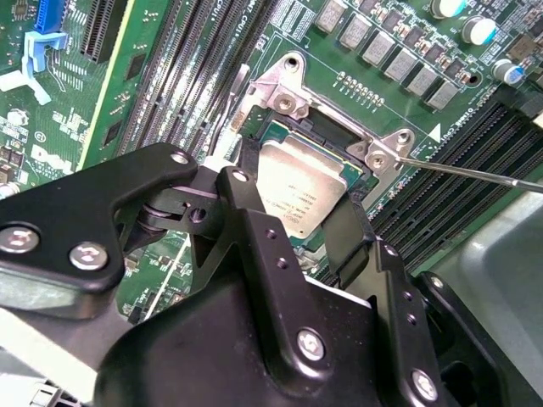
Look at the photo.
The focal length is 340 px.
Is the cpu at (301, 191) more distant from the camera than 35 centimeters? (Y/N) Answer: N
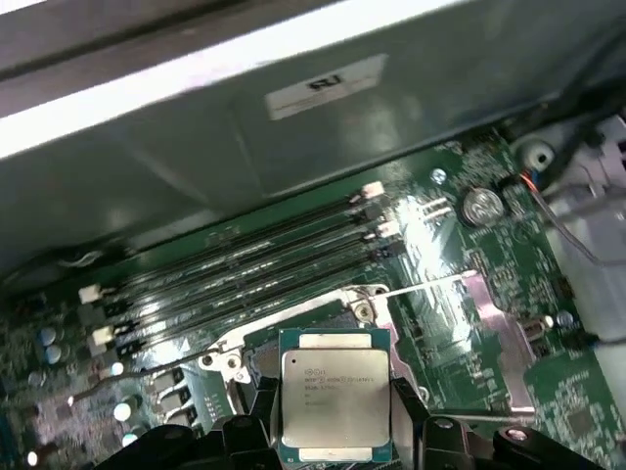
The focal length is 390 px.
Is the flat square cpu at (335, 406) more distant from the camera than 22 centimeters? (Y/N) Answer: N
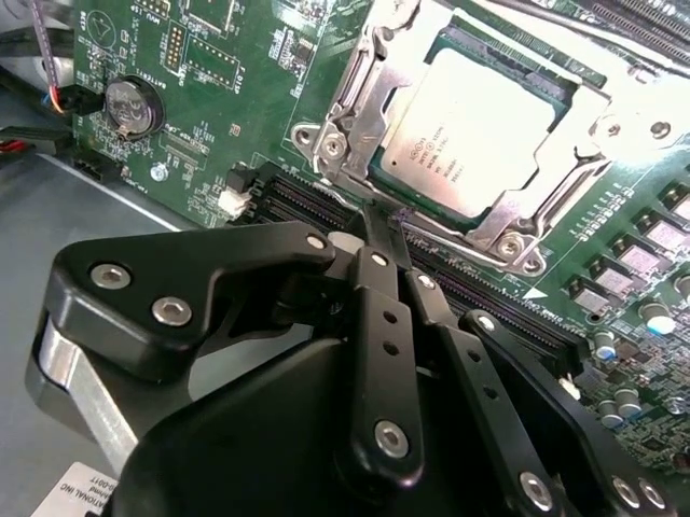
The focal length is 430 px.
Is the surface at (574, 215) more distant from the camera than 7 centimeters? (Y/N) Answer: Y
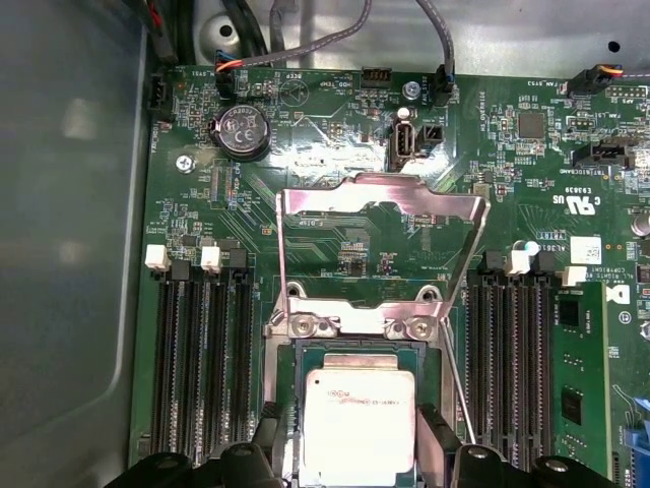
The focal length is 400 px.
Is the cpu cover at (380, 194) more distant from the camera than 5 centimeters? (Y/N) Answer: Y
